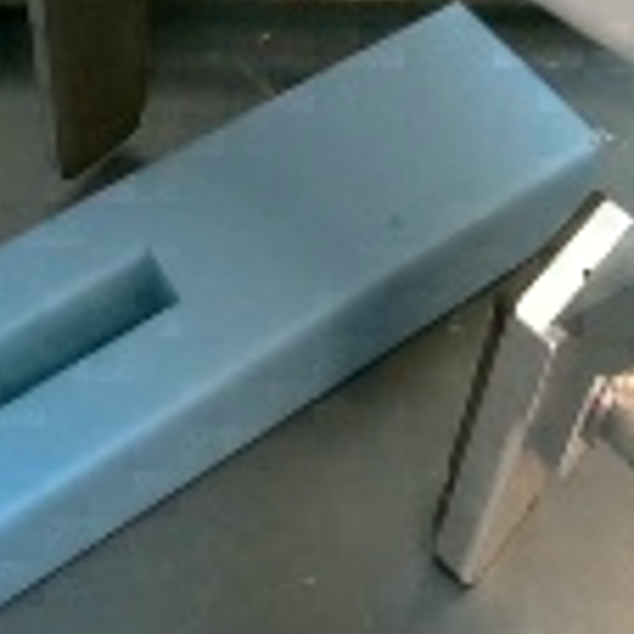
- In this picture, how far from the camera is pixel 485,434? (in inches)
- around 4.7 in
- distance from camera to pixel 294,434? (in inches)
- around 5.7 in
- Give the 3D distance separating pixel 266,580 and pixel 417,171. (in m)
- around 0.059 m
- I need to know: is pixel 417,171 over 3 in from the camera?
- yep
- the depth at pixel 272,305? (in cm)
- around 13.7 cm
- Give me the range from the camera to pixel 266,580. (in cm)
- around 12.9 cm
